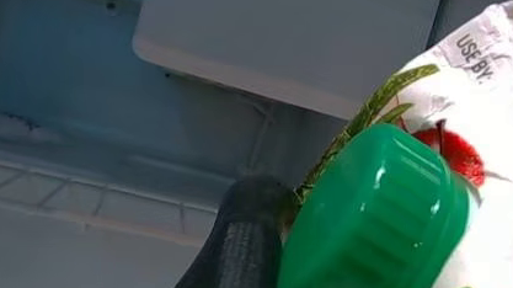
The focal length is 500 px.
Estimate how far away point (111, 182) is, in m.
0.389
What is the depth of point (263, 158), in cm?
55.2
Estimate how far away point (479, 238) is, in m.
0.063
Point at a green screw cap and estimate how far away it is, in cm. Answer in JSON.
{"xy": [381, 222], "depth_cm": 5.9}
